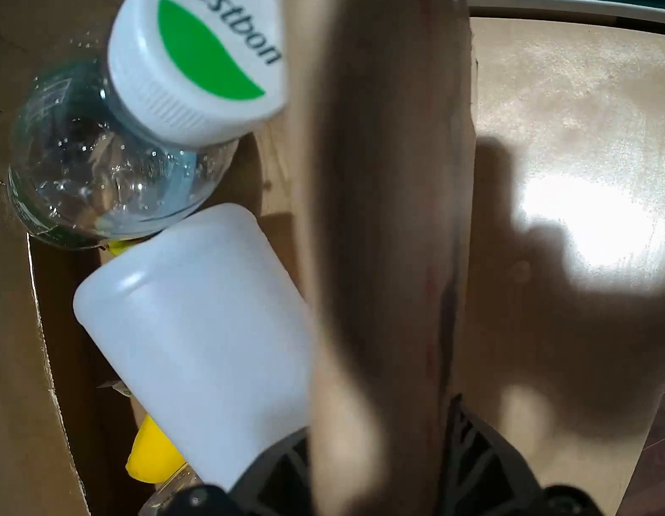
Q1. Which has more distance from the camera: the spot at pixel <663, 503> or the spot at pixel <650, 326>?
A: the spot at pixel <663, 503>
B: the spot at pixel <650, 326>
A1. A

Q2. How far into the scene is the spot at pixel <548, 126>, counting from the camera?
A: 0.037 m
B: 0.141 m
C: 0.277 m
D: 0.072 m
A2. C

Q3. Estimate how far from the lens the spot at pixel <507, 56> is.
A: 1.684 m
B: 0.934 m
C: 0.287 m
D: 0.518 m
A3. C

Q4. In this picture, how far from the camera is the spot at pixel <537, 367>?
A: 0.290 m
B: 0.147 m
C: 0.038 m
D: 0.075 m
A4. A

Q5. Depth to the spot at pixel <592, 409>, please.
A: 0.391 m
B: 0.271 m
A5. B

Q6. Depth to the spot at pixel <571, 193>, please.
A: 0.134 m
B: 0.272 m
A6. B

